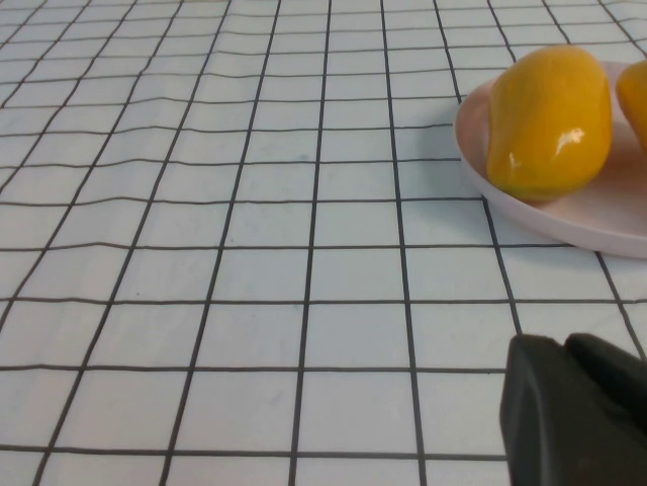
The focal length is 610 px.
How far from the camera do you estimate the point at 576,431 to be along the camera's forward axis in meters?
0.075

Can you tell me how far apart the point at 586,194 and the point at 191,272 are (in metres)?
0.220

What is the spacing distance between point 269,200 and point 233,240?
3.9 centimetres

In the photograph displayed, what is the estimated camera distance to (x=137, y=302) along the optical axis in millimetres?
309

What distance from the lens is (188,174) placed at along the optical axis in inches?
15.34

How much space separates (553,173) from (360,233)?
0.103 metres

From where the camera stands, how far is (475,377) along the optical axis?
262 mm

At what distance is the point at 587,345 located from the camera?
0.104 metres

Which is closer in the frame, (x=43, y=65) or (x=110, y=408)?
(x=110, y=408)

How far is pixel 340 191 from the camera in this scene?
0.366m

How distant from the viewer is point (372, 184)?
14.53 inches

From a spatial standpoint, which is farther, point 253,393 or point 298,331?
point 298,331

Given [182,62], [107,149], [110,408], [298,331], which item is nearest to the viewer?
[110,408]

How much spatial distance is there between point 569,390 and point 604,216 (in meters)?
0.271

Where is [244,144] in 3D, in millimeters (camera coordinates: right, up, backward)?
(-51, 72, -412)

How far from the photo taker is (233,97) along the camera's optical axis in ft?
1.509

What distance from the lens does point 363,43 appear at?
1.697ft

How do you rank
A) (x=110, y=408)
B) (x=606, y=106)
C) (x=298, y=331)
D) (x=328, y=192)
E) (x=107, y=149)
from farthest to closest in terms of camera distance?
1. (x=107, y=149)
2. (x=328, y=192)
3. (x=606, y=106)
4. (x=298, y=331)
5. (x=110, y=408)

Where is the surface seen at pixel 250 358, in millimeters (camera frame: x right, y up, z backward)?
(-32, -49, -277)

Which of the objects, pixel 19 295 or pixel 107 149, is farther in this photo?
pixel 107 149

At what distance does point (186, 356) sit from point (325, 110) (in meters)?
0.227

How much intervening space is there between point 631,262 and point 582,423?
0.260 m

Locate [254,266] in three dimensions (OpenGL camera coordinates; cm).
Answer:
(-3.5, -0.8, -32.2)
